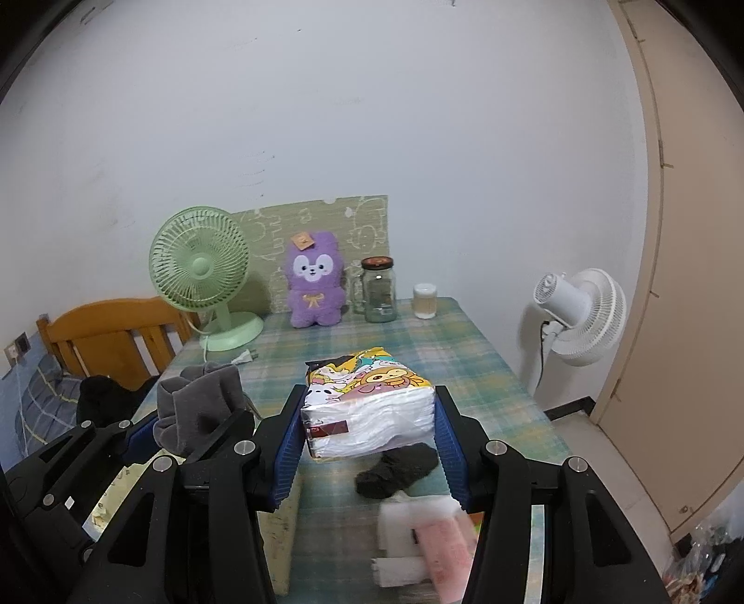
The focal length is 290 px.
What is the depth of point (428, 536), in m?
0.210
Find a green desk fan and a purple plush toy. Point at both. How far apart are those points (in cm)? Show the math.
Green desk fan: pixel (204, 279), depth ≈ 48.5 cm
Purple plush toy: pixel (314, 284), depth ≈ 63.2 cm
Gap in the image plane ≈ 19.4 cm
Depth gap = 63.2 − 48.5 = 14.7 cm
Straight-line distance = √(gap in the image plane² + depth gap²) = √(19.4² + 14.7²) = 24.3 cm
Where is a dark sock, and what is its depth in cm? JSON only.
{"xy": [395, 469], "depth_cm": 27.7}
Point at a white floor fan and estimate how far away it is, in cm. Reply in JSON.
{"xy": [581, 316], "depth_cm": 62.3}
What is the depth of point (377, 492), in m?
0.266
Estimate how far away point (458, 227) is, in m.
0.703
